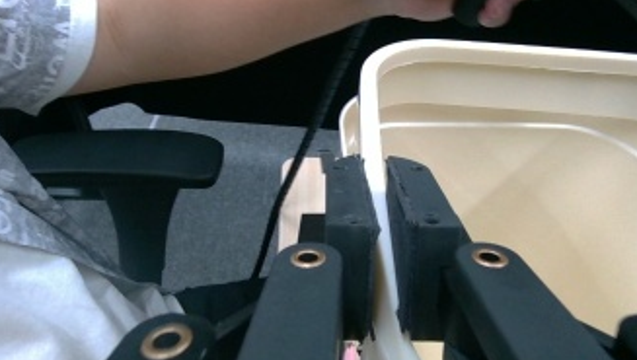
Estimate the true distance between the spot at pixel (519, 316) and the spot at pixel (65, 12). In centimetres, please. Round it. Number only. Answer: 40
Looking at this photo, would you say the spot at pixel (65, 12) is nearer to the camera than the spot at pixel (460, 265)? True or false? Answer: false
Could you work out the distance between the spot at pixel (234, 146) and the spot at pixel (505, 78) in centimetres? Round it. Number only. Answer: 146
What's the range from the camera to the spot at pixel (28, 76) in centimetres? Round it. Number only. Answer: 34
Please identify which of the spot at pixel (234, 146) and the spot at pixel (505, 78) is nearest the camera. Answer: spot at pixel (505, 78)
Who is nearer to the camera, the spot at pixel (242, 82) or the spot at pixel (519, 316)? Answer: spot at pixel (519, 316)
